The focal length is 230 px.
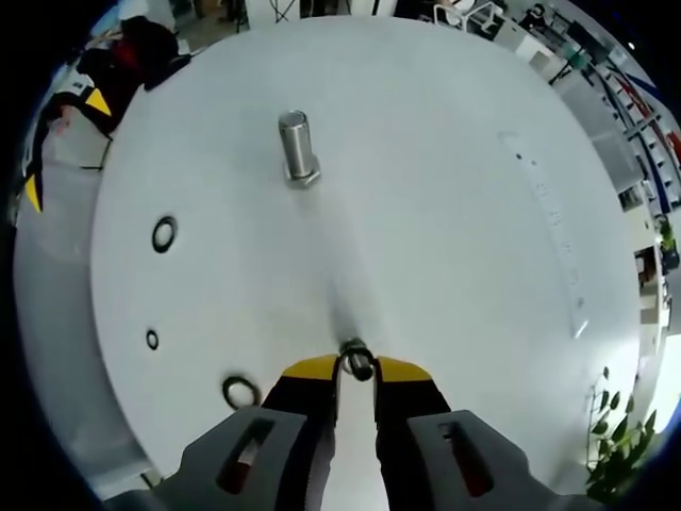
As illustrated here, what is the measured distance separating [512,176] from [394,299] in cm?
21.2

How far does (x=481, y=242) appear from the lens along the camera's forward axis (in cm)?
18.2

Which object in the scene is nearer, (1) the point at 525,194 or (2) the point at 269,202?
(2) the point at 269,202

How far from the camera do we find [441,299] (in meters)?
0.168

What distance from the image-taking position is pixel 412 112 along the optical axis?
20.8 centimetres

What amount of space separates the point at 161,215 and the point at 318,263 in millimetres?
169

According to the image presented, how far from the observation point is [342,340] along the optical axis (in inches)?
6.16

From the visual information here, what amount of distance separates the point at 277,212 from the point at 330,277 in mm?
67

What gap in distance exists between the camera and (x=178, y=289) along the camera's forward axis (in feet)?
0.497

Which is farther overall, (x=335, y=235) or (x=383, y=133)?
(x=383, y=133)

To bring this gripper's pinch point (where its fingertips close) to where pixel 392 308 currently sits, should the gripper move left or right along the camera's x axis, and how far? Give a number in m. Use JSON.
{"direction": "right", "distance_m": 0.028}

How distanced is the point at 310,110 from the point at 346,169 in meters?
0.089

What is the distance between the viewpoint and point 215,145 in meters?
0.181

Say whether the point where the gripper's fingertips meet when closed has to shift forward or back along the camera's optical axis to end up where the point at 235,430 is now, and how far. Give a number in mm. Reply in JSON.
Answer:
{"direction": "back", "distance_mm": 79}

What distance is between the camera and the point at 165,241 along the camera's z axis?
15.8 centimetres

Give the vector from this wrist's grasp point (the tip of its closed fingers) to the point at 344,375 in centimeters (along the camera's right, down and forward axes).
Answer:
(-0.7, 2.3, 2.5)

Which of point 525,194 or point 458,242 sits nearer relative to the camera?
point 458,242

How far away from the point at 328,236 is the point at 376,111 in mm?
152

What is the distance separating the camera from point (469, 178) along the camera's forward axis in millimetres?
196

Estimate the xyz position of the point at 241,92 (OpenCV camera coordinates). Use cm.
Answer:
(-13.5, -21.0, 20.0)

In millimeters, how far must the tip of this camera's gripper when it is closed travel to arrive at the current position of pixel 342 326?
37

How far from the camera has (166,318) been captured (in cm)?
14.5

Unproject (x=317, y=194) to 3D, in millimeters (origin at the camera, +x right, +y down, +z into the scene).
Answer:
(-25, -54, 177)

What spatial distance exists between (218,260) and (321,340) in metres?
0.103

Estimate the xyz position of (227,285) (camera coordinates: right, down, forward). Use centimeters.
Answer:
(-9.4, 2.0, 15.7)
